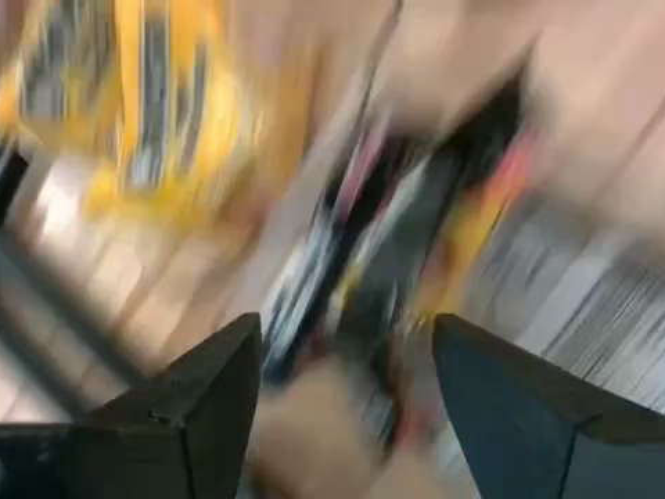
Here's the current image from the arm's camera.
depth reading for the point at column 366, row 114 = 0.269 metres
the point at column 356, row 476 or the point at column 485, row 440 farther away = the point at column 356, row 476
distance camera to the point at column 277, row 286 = 0.287 metres
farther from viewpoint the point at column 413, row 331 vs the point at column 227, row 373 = the point at column 413, row 331
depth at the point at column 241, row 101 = 0.228 metres
